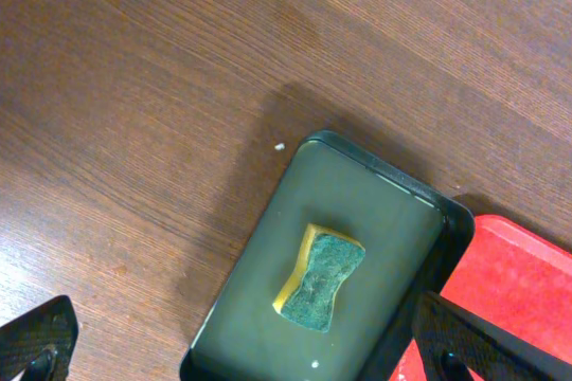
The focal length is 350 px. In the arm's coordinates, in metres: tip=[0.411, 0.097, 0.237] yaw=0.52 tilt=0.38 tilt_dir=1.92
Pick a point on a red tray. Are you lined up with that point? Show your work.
Red tray: pixel (516, 282)
Where the gripper would land: (229, 205)
Gap right in the picture ≈ 0.312 m
Gap up in the picture ≈ -0.084 m
Picture right, in the arm's axes = (cos(yaw), sin(yaw)) = (cos(0.52), sin(0.52)) = (0.868, 0.497)
Picture up, in the arm's axes = (-sin(yaw), cos(yaw)) = (-0.497, 0.868)
Move = gap right × picture right + gap up × picture up = 0.312 × (0.868, 0.497) + (-0.084) × (-0.497, 0.868) = (0.313, 0.082) m
New position = tip + move = (0.411, 0.097) + (0.313, 0.082) = (0.724, 0.179) m
Length of the move = √(0.313² + 0.082²) = 0.324 m
Lined up (within 0.02 m)? 0.324 ≥ 0.02, so no
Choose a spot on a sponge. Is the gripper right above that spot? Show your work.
Sponge: pixel (329, 252)
Where the gripper would land: (229, 205)
Gap right in the picture ≈ 0.094 m
Gap up in the picture ≈ -0.041 m
Picture right, in the arm's axes = (cos(yaw), sin(yaw)) = (cos(0.52), sin(0.52)) = (0.868, 0.497)
Picture up, in the arm's axes = (-sin(yaw), cos(yaw)) = (-0.497, 0.868)
Move = gap right × picture right + gap up × picture up = 0.094 × (0.868, 0.497) + (-0.041) × (-0.497, 0.868) = (0.102, 0.011) m
New position = tip + move = (0.411, 0.097) + (0.102, 0.011) = (0.513, 0.108) m
Length of the move = √(0.102² + 0.011²) = 0.103 m
Lined up (within 0.02 m)? 0.103 ≥ 0.02, so no
